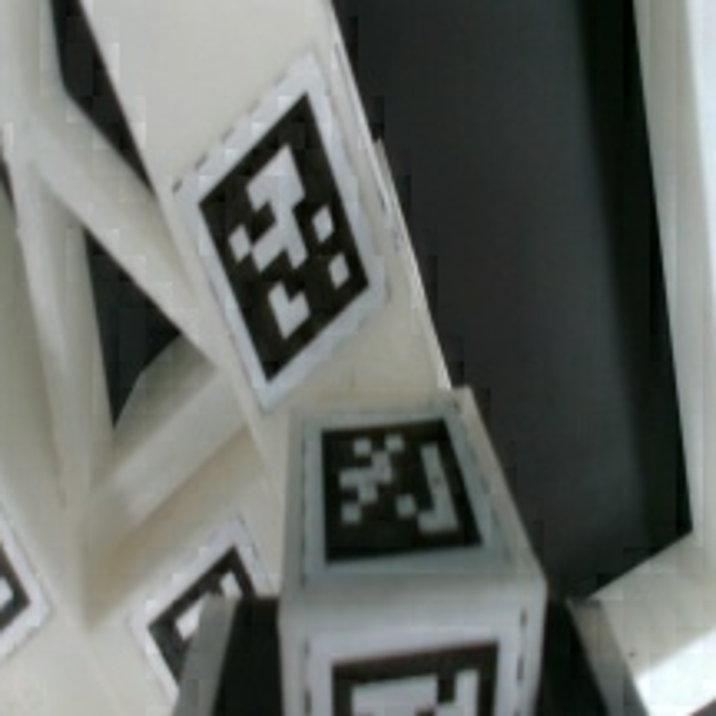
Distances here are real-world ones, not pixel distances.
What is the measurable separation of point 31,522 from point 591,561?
0.661 feet

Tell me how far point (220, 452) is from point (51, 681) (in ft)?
0.21

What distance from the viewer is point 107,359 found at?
0.19m

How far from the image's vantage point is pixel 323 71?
0.370ft

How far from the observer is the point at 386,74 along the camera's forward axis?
17.3 cm

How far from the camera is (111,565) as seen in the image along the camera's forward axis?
0.16 meters

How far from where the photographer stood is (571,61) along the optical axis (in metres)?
0.17

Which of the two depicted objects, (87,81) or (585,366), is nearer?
(87,81)

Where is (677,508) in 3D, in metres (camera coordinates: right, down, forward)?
(0.130, 0.035, 0.212)

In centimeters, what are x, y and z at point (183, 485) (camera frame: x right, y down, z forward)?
(-5.2, 2.2, 15.9)

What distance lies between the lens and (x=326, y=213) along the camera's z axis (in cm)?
11.9

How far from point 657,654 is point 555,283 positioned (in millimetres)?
87

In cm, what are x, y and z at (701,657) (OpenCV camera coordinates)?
(12.6, 6.2, 19.2)

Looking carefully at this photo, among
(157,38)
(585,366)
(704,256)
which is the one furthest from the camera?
(585,366)

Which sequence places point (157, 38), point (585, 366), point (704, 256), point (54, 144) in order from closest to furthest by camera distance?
point (157, 38) < point (54, 144) < point (704, 256) < point (585, 366)

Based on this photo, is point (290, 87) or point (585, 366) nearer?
point (290, 87)

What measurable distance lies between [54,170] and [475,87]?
126 mm

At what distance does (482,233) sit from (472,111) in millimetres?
24

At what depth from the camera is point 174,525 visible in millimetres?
153

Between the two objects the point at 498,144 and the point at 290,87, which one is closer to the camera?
the point at 290,87

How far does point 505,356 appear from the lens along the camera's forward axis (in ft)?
0.64

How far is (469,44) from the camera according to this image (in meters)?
0.17

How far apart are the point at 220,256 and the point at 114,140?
7.6 cm
